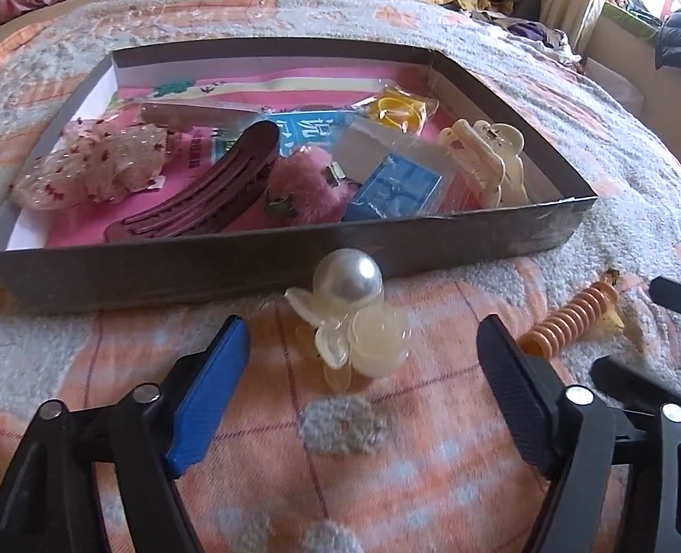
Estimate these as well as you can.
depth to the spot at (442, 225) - 14 centimetres
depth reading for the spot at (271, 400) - 12 centimetres
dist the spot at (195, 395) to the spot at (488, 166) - 18 centimetres
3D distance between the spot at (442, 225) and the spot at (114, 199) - 14 centimetres
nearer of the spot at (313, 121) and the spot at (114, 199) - the spot at (114, 199)
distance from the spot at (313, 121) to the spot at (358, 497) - 22 centimetres
